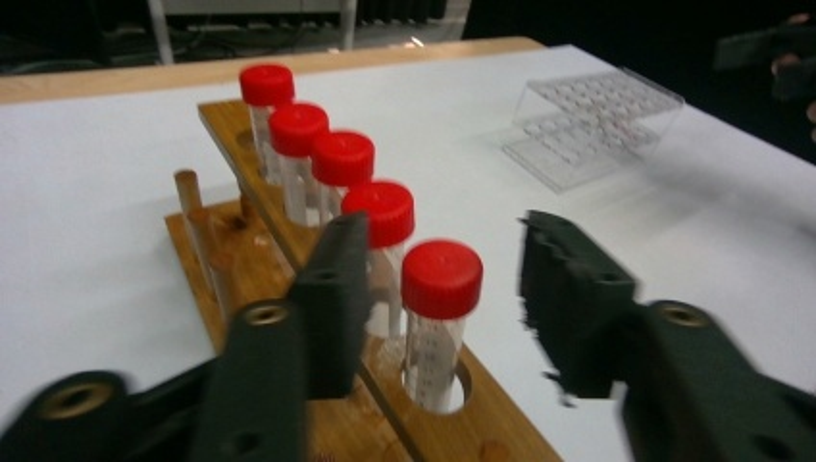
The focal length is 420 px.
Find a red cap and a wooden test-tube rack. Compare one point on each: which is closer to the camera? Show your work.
Red cap: pixel (439, 264), depth: about 9.3 cm
Wooden test-tube rack: pixel (253, 245), depth: about 25.4 cm
Depths: 9.3 < 25.4
Answer: red cap
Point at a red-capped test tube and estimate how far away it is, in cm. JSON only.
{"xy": [382, 197], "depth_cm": 12.0}
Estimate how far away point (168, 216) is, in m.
0.261
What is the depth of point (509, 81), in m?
0.560
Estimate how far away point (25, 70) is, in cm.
147.7
